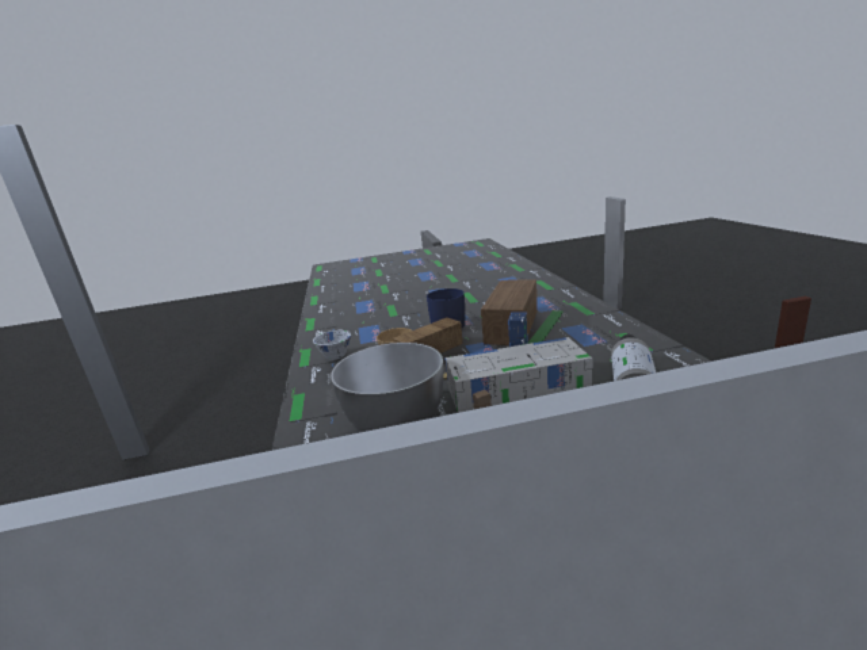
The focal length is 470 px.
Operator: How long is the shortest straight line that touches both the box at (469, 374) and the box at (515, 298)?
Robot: About 12.8 centimeters
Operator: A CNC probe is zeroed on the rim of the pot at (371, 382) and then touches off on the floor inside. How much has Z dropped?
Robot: About 9.0 centimeters
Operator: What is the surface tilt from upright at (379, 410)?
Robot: About 7°
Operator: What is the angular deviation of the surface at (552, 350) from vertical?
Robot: About 90°
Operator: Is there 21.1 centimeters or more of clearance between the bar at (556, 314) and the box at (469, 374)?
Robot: No
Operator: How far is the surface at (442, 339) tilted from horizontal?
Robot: About 89°
